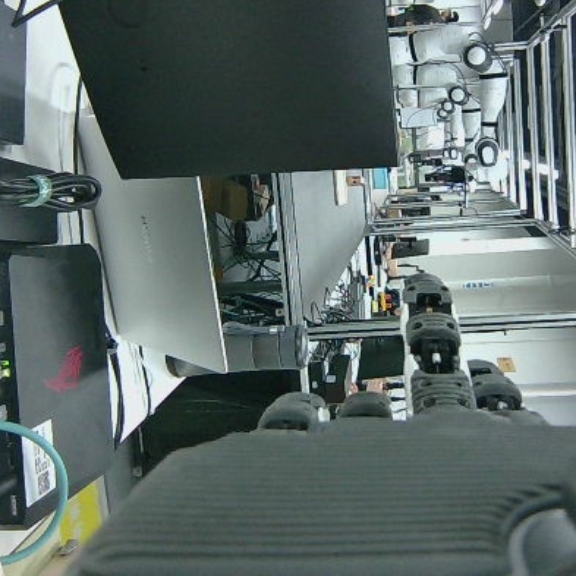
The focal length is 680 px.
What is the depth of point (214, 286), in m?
0.821
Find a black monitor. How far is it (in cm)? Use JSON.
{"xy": [233, 3], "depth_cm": 64.0}
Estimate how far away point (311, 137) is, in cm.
70.9
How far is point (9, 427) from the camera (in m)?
0.599
